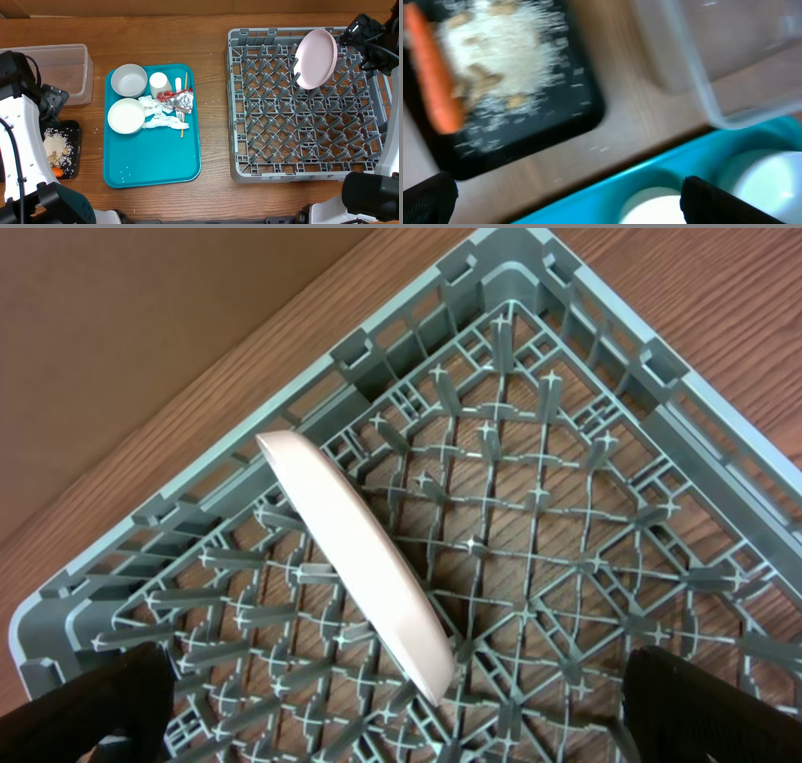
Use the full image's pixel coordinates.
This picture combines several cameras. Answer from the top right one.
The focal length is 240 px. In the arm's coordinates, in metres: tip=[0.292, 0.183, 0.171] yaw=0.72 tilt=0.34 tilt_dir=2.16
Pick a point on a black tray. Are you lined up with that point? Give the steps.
Black tray: at (576, 115)
Spot straight below the gripper: (561, 112)
Error right in the image: about 0.016 m
Error up in the image: about -0.002 m
Image right, in the arm's axes = (cos(yaw), sin(yaw)) = (cos(0.72), sin(0.72)) = (0.752, 0.659)
Image up, in the arm's axes = (-sin(yaw), cos(yaw)) = (-0.659, 0.752)
Move = error right * image right + error up * image up = 0.016 * (0.752, 0.659) + (-0.002) * (-0.659, 0.752) = (0.013, 0.009) m
Goal = tip + move = (0.292, 0.183) + (0.013, 0.009) = (0.305, 0.192) m
Distance to move = sqrt(0.013^2 + 0.009^2) = 0.016 m
Lined up (within 0.02 m)? 0.016 < 0.02, so yes
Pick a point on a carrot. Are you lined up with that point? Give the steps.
Carrot: at (431, 79)
Spot straight below the gripper: (561, 112)
Error right in the image: about -0.131 m
Error up in the image: about 0.037 m
Image right, in the arm's axes = (cos(yaw), sin(yaw)) = (cos(0.72), sin(0.72)) = (0.752, 0.659)
Image up, in the arm's axes = (-sin(yaw), cos(yaw)) = (-0.659, 0.752)
Move = error right * image right + error up * image up = -0.131 * (0.752, 0.659) + 0.037 * (-0.659, 0.752) = (-0.123, -0.059) m
Goal = tip + move = (0.292, 0.183) + (-0.123, -0.059) = (0.169, 0.124) m
Distance to move = sqrt((-0.123)^2 + (-0.059)^2) = 0.136 m
Lined up (within 0.02 m)? 0.136 >= 0.02, so no
